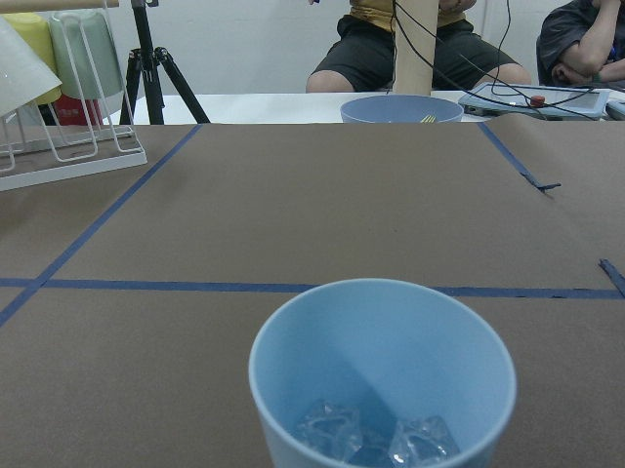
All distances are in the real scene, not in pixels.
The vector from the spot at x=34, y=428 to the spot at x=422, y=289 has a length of 19.8 centimetres.
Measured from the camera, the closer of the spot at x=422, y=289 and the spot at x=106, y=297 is the spot at x=422, y=289.
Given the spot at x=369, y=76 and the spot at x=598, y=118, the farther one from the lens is the spot at x=369, y=76.
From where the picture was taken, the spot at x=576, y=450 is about 20.0 centimetres away.
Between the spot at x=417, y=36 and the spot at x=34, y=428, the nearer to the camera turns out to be the spot at x=34, y=428.
